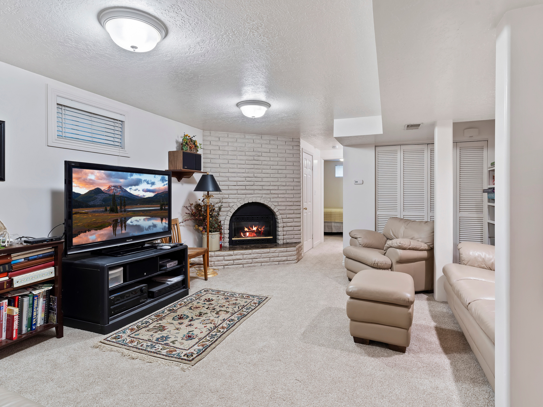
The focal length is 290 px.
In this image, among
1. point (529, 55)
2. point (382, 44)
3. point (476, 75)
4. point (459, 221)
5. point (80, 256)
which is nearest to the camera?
point (529, 55)

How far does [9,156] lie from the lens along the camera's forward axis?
262 centimetres

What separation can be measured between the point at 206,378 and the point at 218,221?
3.29 metres

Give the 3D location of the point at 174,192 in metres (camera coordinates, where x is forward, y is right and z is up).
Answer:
(4.66, -1.54, 0.18)

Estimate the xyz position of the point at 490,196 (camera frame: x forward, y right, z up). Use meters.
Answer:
(3.84, 2.86, 0.09)

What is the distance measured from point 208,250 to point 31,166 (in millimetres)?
2383

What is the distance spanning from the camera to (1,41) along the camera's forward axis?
2.21 metres

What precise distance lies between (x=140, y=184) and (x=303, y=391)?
8.88 ft

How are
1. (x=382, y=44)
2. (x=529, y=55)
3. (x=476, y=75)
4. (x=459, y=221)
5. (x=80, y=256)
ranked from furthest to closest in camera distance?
1. (x=459, y=221)
2. (x=80, y=256)
3. (x=476, y=75)
4. (x=382, y=44)
5. (x=529, y=55)

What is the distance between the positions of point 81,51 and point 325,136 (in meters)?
4.19

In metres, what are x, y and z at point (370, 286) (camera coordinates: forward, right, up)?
(2.41, 0.81, -0.68)

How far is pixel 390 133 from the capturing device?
4.32 metres

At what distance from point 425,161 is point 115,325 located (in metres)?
4.96

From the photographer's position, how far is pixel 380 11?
4.67 feet

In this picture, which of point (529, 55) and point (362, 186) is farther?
point (362, 186)

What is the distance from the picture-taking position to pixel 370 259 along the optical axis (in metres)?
3.81

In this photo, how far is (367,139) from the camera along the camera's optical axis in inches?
186

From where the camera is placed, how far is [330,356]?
7.49 feet

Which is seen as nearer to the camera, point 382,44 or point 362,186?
point 382,44

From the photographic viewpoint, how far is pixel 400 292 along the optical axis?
2304mm

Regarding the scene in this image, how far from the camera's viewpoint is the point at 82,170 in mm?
2818

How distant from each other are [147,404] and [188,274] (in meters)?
1.99

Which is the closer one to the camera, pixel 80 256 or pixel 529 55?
pixel 529 55
